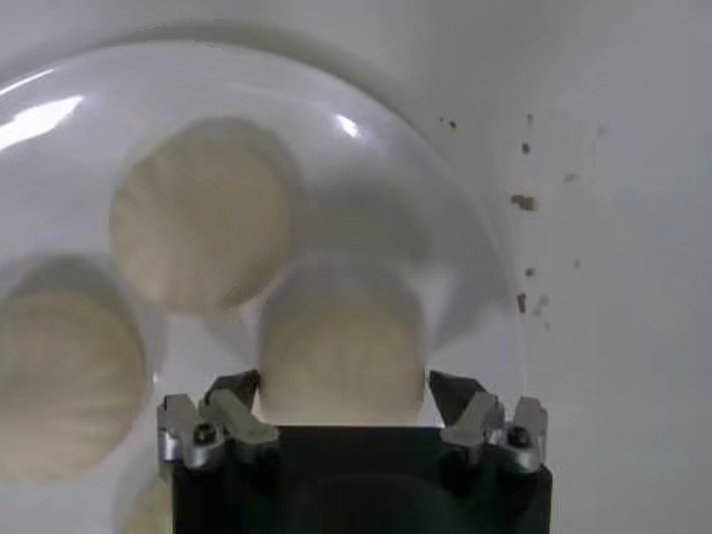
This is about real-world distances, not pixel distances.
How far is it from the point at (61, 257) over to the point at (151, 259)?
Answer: approximately 4.6 cm
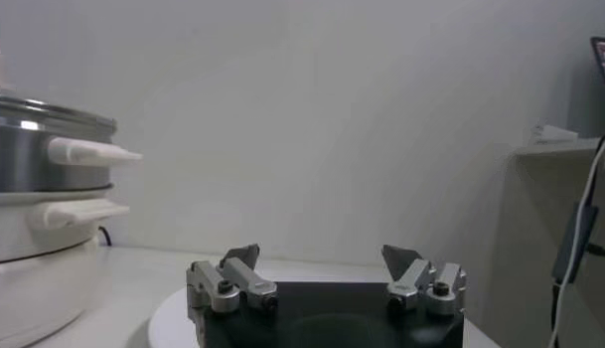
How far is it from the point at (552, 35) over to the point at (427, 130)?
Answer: approximately 39.5 cm
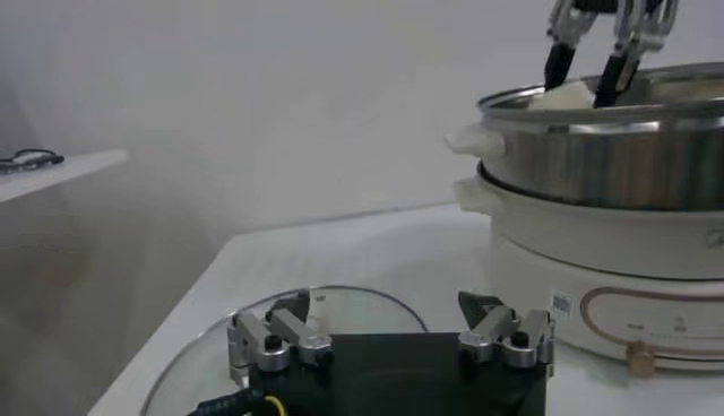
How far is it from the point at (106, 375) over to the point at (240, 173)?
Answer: approximately 62.4 cm
